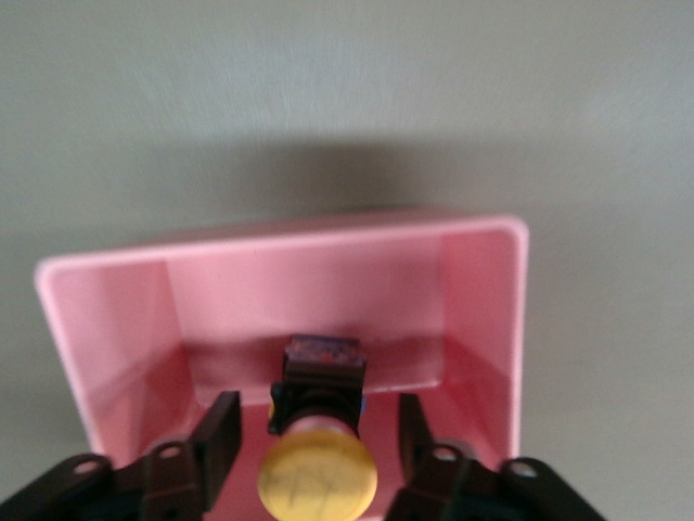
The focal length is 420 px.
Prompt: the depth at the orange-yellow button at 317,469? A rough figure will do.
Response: 132 mm

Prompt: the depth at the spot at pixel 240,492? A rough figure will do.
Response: 173 mm

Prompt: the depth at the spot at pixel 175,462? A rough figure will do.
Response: 109 mm

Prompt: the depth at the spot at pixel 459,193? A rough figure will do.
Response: 191 mm

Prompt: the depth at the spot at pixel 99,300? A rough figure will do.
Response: 140 mm

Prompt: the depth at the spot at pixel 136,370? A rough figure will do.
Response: 159 mm

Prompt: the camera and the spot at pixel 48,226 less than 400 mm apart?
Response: Yes

